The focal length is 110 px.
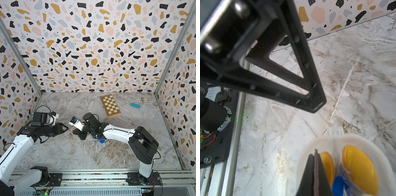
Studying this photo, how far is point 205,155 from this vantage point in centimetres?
28.5

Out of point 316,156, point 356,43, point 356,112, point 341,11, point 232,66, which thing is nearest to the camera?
point 232,66

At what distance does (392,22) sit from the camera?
0.334 metres

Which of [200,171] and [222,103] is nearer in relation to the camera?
[200,171]

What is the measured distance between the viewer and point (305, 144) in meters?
0.235

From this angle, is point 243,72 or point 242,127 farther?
point 242,127

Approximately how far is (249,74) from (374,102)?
0.260m

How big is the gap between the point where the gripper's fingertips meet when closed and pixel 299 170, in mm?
143

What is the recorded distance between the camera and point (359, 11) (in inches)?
16.77

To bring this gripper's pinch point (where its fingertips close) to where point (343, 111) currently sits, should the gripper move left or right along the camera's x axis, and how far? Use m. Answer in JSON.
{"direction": "right", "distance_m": 0.091}

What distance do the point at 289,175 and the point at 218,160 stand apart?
165 millimetres

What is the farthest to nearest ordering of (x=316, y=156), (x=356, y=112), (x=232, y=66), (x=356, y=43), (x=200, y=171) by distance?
(x=356, y=43), (x=200, y=171), (x=356, y=112), (x=316, y=156), (x=232, y=66)

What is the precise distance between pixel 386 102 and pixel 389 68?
10.0cm

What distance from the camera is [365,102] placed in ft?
0.772

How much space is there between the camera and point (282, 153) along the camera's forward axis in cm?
24.1

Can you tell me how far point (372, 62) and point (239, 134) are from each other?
0.396 meters

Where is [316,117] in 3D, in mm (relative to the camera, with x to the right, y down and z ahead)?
(46, 43, 256)

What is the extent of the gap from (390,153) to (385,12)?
561 millimetres

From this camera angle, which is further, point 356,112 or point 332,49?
point 332,49

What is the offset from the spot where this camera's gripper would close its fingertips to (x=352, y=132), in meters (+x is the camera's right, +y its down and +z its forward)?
(0.099, 0.017, 0.120)

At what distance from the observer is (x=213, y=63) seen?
0.057 meters

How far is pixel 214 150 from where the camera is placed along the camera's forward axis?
0.285 m

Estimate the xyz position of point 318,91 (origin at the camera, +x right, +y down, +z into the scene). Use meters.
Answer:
(0.015, -0.004, 0.075)

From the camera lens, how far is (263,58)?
0.113 metres

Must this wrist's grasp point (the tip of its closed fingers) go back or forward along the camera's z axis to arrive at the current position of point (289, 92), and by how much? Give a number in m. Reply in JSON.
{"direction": "back", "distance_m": 0.020}

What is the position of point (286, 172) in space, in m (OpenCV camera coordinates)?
(-0.020, 0.135, 0.222)

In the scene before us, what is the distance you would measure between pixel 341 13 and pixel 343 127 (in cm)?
44.2
